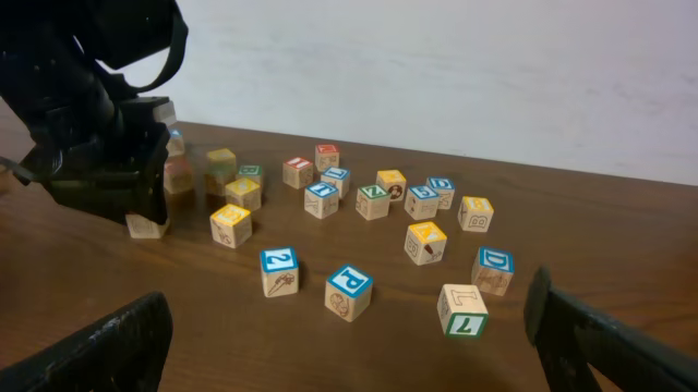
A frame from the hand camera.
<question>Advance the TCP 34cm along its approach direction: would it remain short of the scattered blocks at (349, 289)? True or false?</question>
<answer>false</answer>
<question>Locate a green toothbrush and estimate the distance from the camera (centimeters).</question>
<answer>I'd need a view that shows the green toothbrush, and this one doesn't.</answer>
